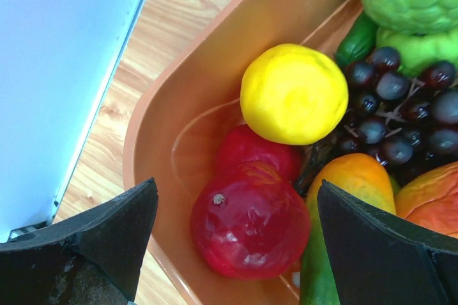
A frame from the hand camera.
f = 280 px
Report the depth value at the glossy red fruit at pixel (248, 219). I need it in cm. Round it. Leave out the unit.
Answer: 15
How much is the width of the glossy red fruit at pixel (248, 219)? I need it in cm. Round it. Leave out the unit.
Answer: 7
